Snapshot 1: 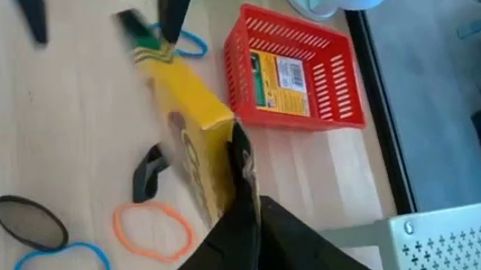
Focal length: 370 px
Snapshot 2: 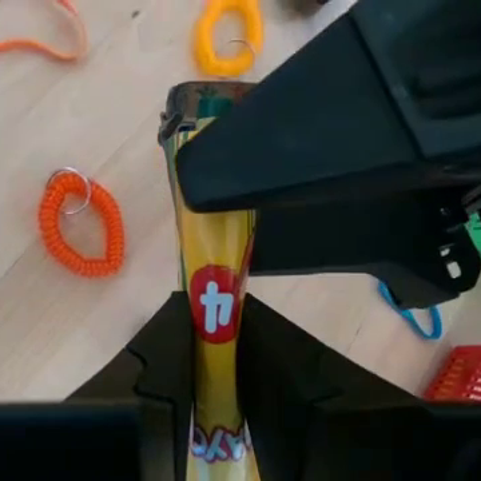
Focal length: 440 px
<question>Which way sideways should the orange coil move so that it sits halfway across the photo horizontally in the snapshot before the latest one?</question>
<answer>Right.</answer>
